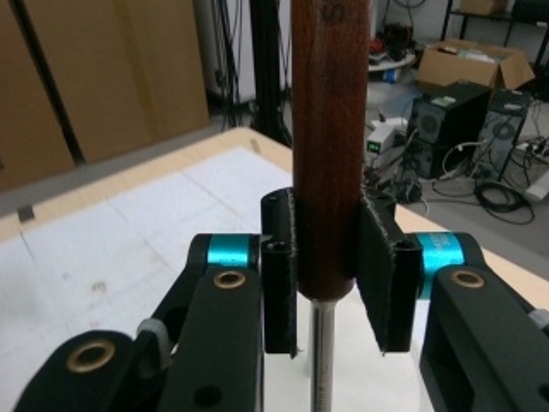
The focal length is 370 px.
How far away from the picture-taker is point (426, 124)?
5.369 feet

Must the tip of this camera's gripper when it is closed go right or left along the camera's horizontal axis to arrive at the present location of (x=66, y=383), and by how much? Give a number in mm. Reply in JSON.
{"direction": "left", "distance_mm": 39}

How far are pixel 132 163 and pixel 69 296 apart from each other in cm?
177.3

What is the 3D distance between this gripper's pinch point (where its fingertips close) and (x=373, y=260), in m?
0.03

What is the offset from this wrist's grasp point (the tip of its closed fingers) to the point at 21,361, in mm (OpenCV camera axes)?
(-268, 148, 268)

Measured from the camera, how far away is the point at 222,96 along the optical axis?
8.031 ft

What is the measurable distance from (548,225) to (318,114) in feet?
5.65

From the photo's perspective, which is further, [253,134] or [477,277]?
[253,134]

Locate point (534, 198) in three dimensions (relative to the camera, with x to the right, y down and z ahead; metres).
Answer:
(1.087, -0.032, 1.513)

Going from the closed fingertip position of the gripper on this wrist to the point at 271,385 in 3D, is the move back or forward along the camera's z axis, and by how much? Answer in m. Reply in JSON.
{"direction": "forward", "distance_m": 0.221}

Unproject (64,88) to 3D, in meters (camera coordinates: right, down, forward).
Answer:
(-1.031, -0.578, 1.852)

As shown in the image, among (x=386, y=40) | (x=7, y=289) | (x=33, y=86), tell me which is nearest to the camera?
(x=7, y=289)

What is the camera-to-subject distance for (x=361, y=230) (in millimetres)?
96

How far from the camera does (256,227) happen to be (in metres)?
0.53

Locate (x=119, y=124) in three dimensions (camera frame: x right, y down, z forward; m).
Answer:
(-0.863, -0.454, 2.096)

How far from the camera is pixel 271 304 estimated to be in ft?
0.25

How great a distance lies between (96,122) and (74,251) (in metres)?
1.73

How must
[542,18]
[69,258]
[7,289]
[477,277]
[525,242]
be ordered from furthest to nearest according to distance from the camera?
[542,18] → [525,242] → [69,258] → [7,289] → [477,277]

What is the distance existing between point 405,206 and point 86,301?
140.3 centimetres

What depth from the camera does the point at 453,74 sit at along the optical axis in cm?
235.7

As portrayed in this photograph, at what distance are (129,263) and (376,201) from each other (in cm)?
45.1

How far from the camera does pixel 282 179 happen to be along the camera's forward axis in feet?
2.07

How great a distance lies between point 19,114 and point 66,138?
31.5 cm

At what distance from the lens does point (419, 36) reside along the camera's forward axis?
3184mm

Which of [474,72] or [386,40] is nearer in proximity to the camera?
[474,72]

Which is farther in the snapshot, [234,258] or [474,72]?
[474,72]

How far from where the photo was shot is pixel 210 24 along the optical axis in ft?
7.28
